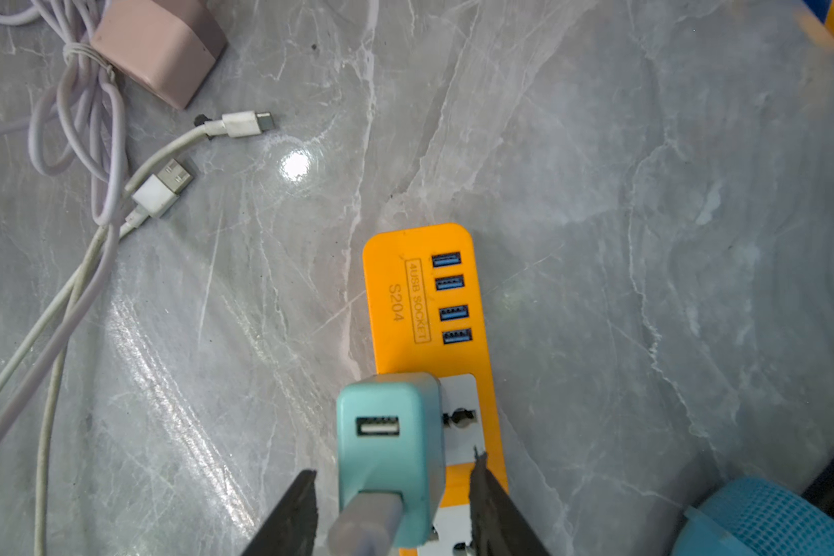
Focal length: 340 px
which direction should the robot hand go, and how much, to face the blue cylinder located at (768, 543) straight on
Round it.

right by 6 inches and down by 2 inches

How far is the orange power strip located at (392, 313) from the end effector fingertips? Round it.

3 inches

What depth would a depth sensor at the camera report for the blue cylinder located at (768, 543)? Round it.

5 inches

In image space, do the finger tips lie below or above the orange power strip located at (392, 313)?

below

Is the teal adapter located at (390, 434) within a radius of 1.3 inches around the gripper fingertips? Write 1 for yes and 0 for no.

1

